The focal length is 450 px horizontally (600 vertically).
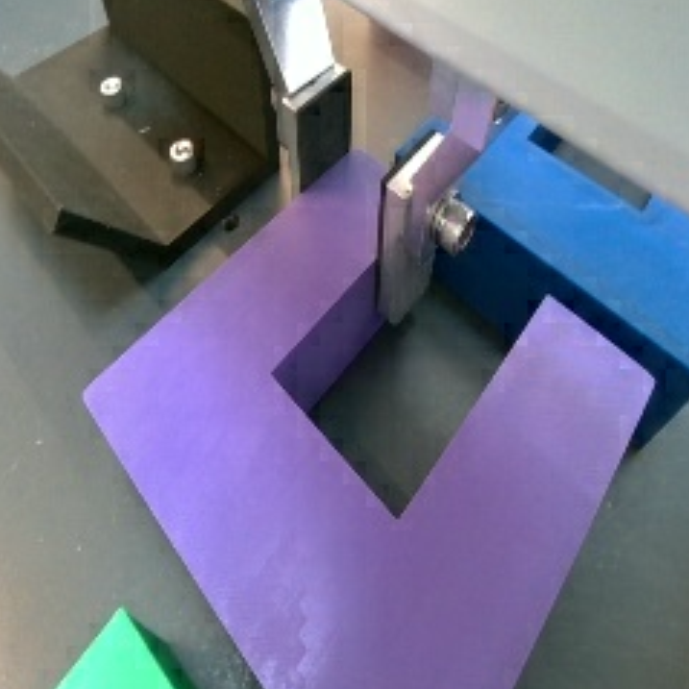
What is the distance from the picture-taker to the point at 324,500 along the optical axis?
0.11 metres

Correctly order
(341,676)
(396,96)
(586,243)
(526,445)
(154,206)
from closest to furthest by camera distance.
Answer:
(341,676), (526,445), (586,243), (154,206), (396,96)

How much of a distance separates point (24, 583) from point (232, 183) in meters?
0.12

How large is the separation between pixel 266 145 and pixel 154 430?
0.10 meters

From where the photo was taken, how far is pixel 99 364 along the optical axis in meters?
0.15

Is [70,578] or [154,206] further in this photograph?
[154,206]

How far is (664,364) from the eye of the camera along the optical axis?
4.70 inches

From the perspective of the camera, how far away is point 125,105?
0.20 meters

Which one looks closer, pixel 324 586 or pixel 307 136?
pixel 324 586

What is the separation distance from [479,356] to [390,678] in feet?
0.28

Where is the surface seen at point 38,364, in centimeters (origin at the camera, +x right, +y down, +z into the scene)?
(-10.1, 0.5, 14.5)

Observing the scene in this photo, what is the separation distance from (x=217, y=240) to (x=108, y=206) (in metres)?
0.04

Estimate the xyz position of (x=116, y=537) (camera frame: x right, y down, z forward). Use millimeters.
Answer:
(-63, 40, 122)

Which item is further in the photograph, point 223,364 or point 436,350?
point 436,350

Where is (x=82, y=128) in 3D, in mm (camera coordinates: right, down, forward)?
(-112, -69, 188)

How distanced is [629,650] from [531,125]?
0.405 feet

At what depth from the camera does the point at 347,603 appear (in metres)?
0.10

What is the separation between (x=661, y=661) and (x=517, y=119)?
12.9 centimetres

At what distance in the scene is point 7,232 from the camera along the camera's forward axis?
0.558 feet

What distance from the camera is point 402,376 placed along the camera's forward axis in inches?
5.78

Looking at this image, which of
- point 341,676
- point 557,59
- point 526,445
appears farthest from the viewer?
point 526,445

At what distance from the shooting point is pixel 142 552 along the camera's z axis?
12.0cm

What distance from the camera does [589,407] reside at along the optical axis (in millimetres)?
118
